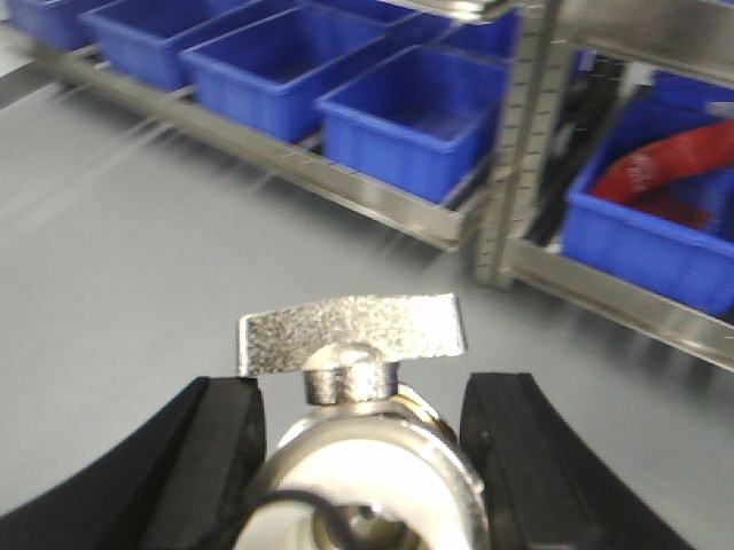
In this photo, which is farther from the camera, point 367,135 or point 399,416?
point 367,135

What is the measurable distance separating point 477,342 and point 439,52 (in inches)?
30.66

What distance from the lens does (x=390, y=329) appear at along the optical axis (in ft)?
0.456

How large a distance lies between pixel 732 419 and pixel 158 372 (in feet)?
3.986

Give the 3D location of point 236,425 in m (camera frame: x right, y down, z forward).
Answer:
(-0.021, 0.032, 0.104)

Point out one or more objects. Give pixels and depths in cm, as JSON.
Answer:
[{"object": "silvery valve", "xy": [350, 332], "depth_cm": 13.0}]

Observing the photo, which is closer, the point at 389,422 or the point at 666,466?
the point at 389,422

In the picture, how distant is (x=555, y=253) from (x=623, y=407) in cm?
33.6

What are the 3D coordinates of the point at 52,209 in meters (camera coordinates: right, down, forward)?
(-0.985, -0.133, 1.864)

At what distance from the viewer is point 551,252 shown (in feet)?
4.055

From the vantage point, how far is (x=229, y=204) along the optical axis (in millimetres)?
1815

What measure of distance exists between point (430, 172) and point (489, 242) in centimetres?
22.3

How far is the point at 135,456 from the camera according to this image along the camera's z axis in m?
0.090

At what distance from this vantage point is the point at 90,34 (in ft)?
6.410

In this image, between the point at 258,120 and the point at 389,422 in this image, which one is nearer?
the point at 389,422

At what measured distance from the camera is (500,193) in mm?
1190

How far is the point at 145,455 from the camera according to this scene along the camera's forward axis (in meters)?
0.090

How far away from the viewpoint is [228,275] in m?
1.606
